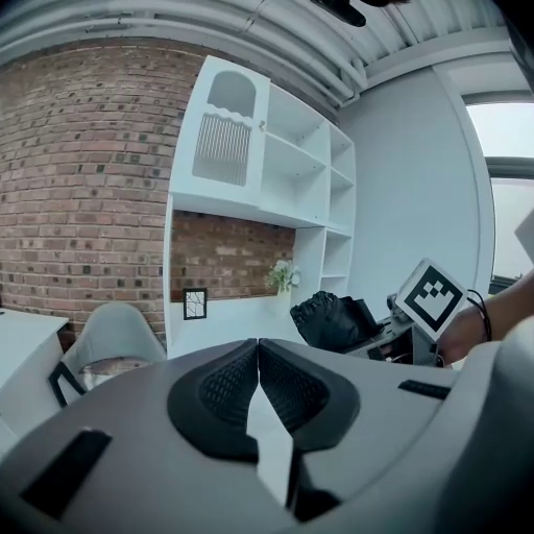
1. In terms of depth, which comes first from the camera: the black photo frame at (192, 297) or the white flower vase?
the black photo frame
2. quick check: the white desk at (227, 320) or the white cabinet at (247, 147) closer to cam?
the white cabinet
